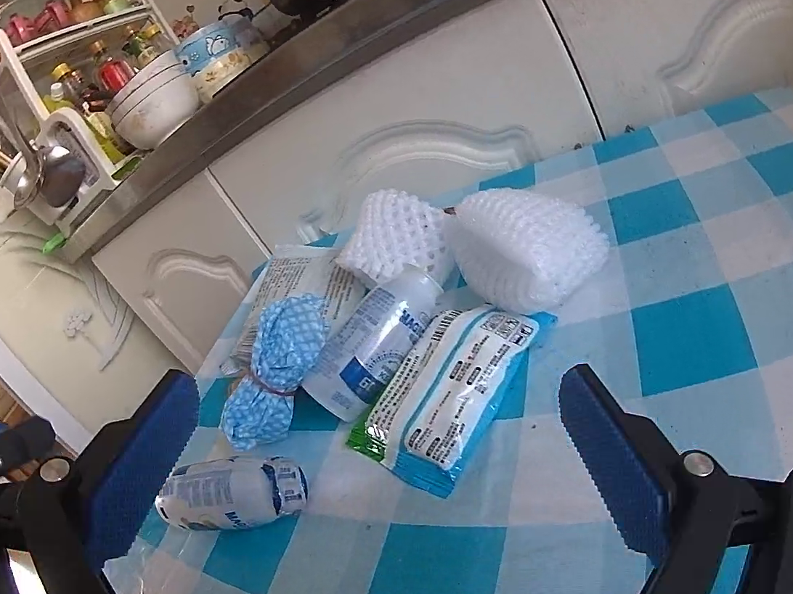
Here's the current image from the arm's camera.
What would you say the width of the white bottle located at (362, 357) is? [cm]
Around 3.7 centimetres, I'd say.

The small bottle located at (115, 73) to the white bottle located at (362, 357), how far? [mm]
The distance is about 704 millimetres.

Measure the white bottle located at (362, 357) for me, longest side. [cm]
Maybe 9.4 centimetres.

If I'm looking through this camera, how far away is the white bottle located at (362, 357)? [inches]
It's roughly 9.2 inches from the lens.

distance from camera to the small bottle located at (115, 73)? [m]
It's roughly 0.634 metres from the lens.

